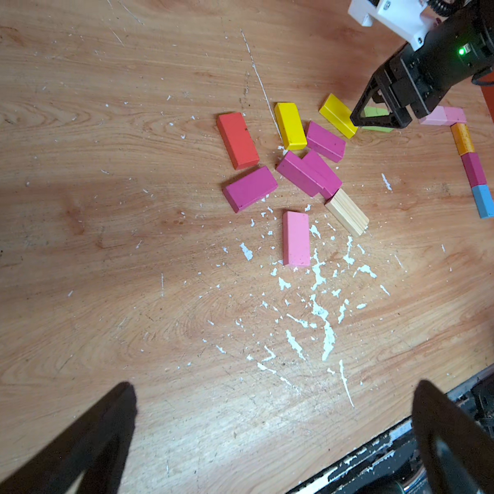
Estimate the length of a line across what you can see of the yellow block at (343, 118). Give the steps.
Actual size ≈ 6.0 cm
Endpoints: (325, 102), (356, 130)
Apparent size = √((356 − 325)² + (130 − 102)²) = 42 px
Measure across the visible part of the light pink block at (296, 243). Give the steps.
Actual size ≈ 6.1 cm
Endpoints: (295, 212), (297, 266)
Apparent size = √((297 − 295)² + (266 − 212)²) = 54 px
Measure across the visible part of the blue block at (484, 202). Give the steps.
Actual size ≈ 5.7 cm
Endpoints: (479, 185), (489, 217)
Apparent size = √((489 − 479)² + (217 − 185)²) = 34 px
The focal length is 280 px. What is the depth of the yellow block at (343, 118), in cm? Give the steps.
Depth = focal length × actual size / apparent size = 280 × 6.0 / 42 = 40.0 cm
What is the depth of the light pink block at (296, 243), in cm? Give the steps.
Depth = focal length × actual size / apparent size = 280 × 6.1 / 54 = 31.6 cm
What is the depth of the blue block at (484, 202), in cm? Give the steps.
Depth = focal length × actual size / apparent size = 280 × 5.7 / 34 = 46.9 cm
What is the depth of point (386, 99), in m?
0.324
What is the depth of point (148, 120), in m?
0.299
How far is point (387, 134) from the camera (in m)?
0.452
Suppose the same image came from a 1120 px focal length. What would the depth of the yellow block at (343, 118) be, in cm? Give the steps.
Depth = focal length × actual size / apparent size = 1120 × 6.0 / 42 = 160.0 cm
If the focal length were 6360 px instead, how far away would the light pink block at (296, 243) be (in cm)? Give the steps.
Depth = focal length × actual size / apparent size = 6360 × 6.1 / 54 = 718.4 cm
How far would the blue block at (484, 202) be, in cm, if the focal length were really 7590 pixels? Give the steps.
Depth = focal length × actual size / apparent size = 7590 × 5.7 / 34 = 1272.4 cm
